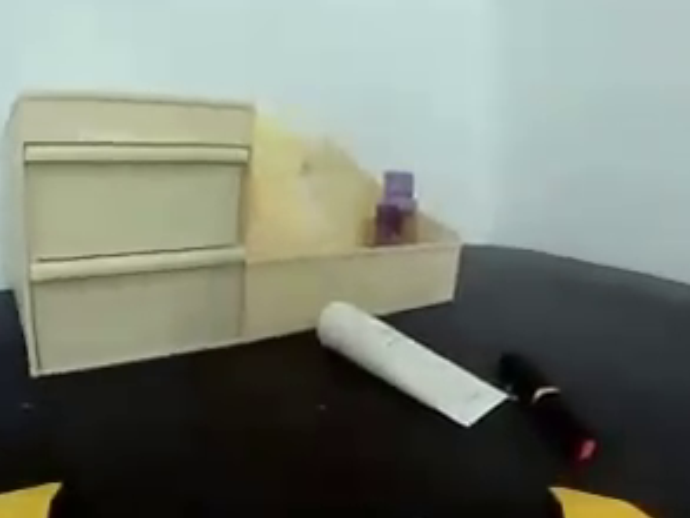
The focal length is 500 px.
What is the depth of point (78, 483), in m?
0.157
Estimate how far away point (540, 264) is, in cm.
62.8
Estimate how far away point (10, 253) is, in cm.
33.9
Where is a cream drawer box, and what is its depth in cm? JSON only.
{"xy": [102, 201], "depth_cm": 24.3}
